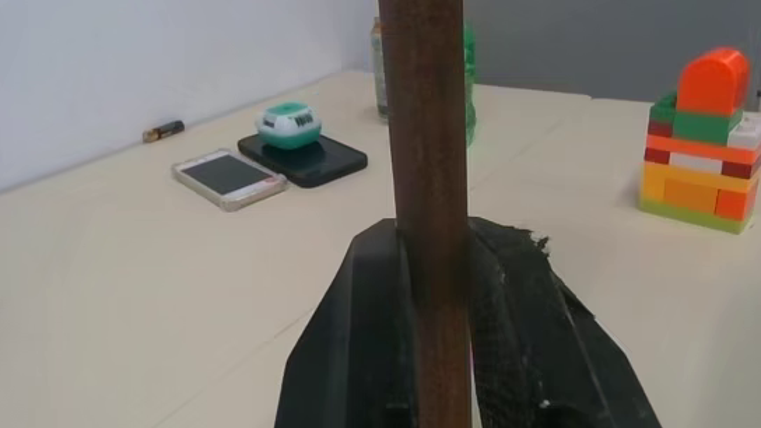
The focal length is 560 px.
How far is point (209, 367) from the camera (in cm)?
27.8
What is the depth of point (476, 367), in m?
0.085
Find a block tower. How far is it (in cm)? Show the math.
Location: (704, 153)
Endpoints: (692, 223), (721, 49)
Apparent size = sqrt((721 - 692)^2 + (223 - 49)^2) = 176 px
Physical size ≈ 11.2 cm
Depth = focal length * physical size / apparent size = 560 * 11.2 / 176 = 35.6 cm
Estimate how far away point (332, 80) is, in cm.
81.9
